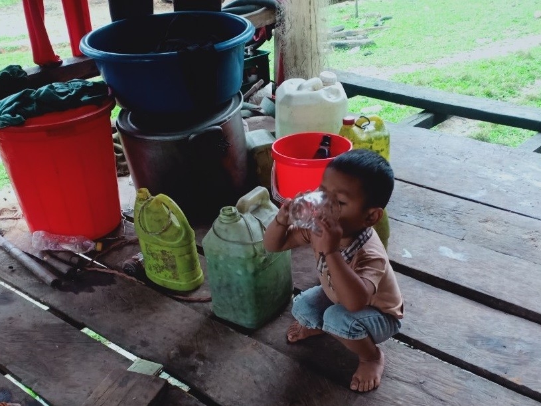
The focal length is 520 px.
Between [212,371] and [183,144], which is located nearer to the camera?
[212,371]

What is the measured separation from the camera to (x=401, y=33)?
7293mm

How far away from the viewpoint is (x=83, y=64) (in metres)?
2.73

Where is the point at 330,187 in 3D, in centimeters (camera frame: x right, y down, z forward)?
(16, -4, 136)

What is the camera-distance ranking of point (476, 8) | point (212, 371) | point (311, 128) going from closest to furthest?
point (212, 371) → point (311, 128) → point (476, 8)

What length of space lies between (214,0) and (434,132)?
155 centimetres

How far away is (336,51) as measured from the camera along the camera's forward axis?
6978 millimetres

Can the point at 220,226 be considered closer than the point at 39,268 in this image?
Yes

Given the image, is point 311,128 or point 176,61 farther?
point 311,128

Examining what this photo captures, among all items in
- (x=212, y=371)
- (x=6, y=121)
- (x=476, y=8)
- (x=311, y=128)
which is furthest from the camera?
(x=476, y=8)

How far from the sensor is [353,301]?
1370 mm

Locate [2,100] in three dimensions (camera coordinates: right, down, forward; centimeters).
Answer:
(-112, -43, 221)

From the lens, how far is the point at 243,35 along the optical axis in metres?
2.27

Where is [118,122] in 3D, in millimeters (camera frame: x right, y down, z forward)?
(-706, -373, 2446)

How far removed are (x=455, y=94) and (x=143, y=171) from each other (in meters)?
2.19

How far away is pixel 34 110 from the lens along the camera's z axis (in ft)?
6.98

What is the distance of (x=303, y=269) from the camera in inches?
84.2

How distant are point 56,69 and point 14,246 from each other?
2.95ft

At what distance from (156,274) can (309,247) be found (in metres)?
0.67

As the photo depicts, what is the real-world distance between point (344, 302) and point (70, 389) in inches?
36.5

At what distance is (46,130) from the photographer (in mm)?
2111

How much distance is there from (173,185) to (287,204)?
41.4 inches

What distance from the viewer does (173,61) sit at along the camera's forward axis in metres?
2.12
